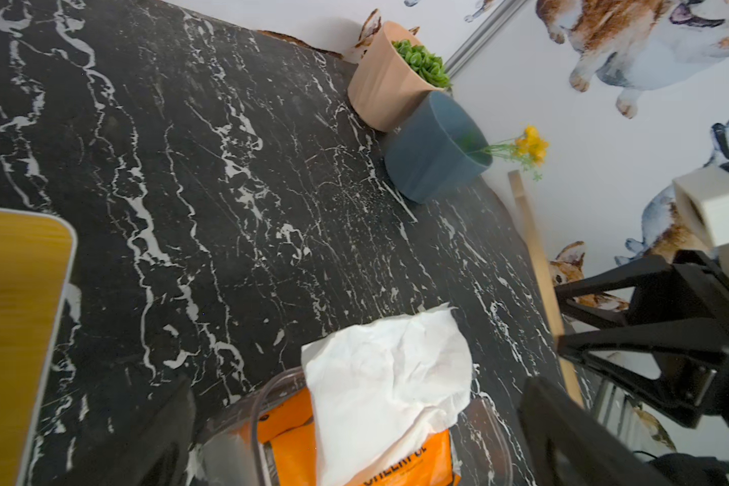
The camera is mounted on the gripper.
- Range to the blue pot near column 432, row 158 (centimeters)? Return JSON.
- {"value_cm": 47.4}
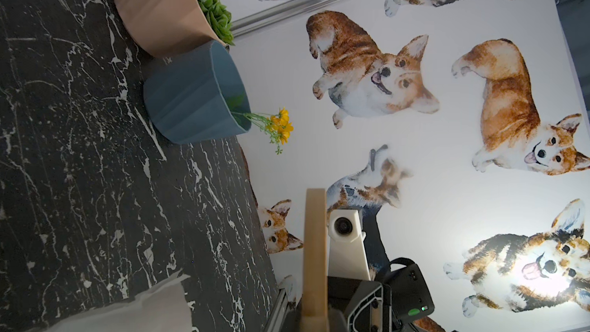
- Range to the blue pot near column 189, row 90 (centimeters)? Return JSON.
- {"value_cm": 36.1}
